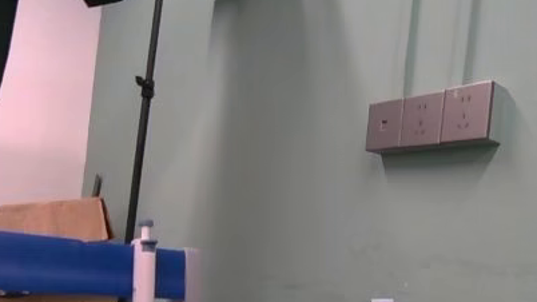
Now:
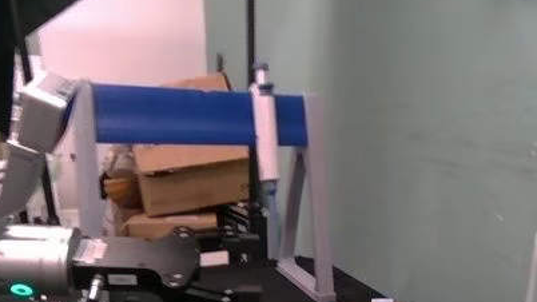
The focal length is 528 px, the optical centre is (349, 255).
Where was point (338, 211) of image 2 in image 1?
out of view
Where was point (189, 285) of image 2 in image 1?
out of view
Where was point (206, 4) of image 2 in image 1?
[91, 128]
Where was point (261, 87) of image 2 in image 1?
[144, 243]
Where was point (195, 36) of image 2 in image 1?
[75, 156]
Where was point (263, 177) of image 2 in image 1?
out of view
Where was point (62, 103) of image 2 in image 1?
out of view
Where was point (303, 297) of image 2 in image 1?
out of view
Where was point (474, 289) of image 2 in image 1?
out of view
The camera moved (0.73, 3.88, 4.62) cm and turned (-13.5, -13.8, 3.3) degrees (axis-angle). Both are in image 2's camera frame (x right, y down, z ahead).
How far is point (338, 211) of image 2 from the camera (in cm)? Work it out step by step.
Match in image 1: out of view, so can't triangulate
Estimated depth ≈ 144.0 cm
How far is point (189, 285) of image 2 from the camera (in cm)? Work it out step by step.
Match in image 1: out of view, so can't triangulate
Estimated depth ≈ 41.7 cm
